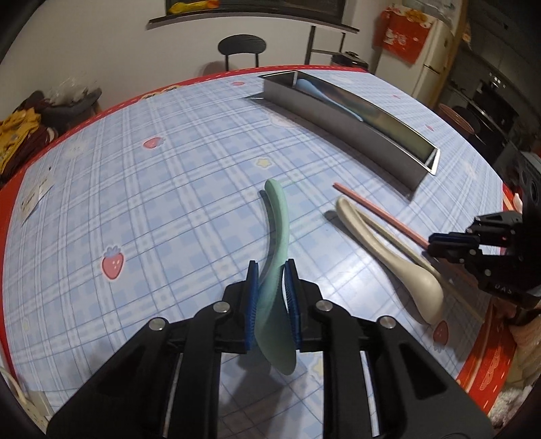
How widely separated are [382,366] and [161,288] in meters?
0.14

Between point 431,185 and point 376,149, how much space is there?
0.11 meters

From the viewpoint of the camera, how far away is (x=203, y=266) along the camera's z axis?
14.3cm

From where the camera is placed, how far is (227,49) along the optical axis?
766 mm

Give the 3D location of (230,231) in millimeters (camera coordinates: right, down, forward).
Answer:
(-32, 12, 162)

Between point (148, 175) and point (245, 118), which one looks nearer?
point (148, 175)

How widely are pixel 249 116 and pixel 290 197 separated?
15.3cm

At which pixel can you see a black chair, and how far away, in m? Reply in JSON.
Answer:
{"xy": [242, 46], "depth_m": 0.770}

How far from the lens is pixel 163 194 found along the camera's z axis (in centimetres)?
17.7

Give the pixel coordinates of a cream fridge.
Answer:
(436, 57)

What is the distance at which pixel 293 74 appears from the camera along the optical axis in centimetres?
31.4

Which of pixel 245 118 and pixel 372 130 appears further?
pixel 245 118

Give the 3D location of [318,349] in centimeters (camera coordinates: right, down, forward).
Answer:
(1.8, 4.9, 6.5)

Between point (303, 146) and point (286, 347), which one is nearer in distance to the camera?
point (286, 347)

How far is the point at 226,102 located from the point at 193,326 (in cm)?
32.2

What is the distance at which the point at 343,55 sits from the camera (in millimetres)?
1012

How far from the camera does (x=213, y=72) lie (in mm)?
964

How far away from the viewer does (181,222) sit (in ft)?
0.53

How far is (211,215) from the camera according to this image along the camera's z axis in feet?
0.55
